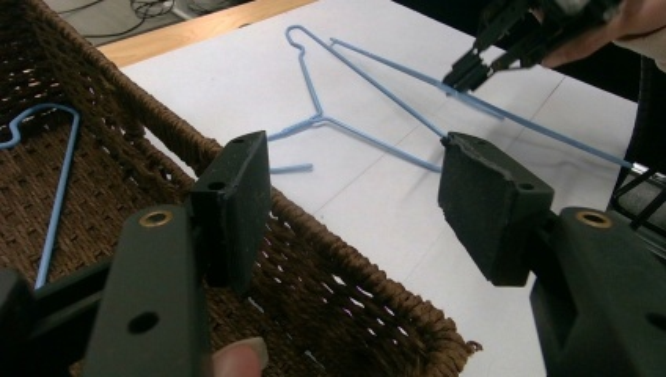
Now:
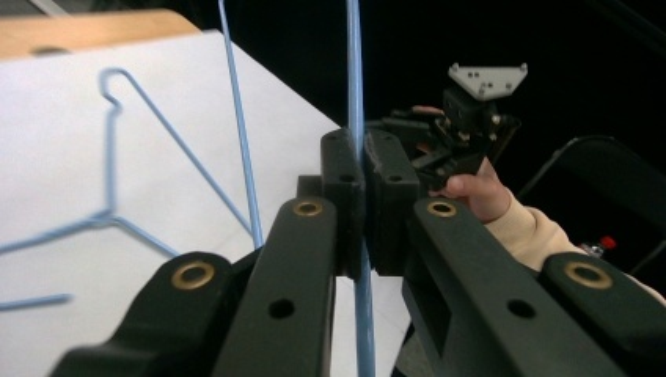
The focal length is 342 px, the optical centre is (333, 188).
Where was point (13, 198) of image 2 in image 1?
[259, 111]
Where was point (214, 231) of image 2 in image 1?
[399, 126]
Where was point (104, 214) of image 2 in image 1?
[316, 116]
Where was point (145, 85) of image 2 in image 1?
[316, 33]
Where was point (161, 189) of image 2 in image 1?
[350, 99]
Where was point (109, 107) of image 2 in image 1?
[297, 51]
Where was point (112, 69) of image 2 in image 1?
[292, 27]
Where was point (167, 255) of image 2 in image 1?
[368, 142]
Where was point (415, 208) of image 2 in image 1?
on the gripper
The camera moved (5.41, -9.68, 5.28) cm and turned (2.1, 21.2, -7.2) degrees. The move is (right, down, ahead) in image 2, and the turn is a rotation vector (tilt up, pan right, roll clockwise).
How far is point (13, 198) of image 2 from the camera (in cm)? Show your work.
Same point in image 1: (259, 111)
Lens distortion: small
Corrected for the turn = (259, 111) rotated by (-2.1, -21.2, 7.2) degrees = (121, 94)
Shift in x = 121 - 13 = 108 px
Pixels from centre = 121 - 333 = -212 px
Depth = (focal length × move right - pixels from centre × move ahead) / shift = (342 × 5.41 - (-212) × 5.28) / 108 = (1850.22 - (-1119.36)) / 108 = 2969.58 / 108 = 27.5 cm
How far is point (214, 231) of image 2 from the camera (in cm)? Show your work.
Same point in image 1: (399, 126)
Lens distortion: small
Corrected for the turn = (399, 126) rotated by (-2.1, -21.2, 7.2) degrees = (278, 140)
Shift in y = 140 - 231 = -91 px
Pixels from centre = 140 - 188 = -48 px
Depth = (focal length × move down - pixels from centre × move ahead) / shift = (342 × (-9.68) - (-48) × 5.28) / (-91) = (-3310.56 - (-253.44)) / (-91) = -3057.12 / (-91) = 33.6 cm
